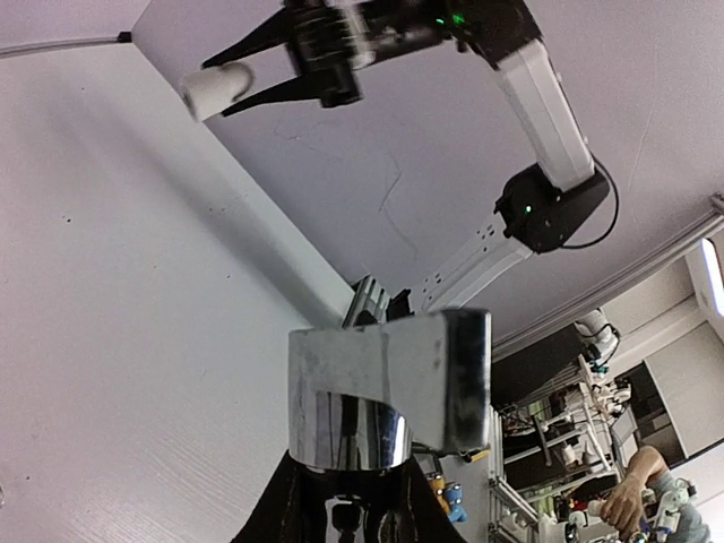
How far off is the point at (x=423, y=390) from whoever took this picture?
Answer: It's 5.7 cm away.
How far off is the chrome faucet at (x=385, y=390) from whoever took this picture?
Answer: It's 6.4 cm away.
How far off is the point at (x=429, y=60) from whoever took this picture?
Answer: It's 57.3 cm away.
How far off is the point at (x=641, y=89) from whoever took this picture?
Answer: It's 49.1 cm away.
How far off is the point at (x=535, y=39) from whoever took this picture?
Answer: It's 27.7 cm away.
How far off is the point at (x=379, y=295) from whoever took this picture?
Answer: It's 79.4 cm away.
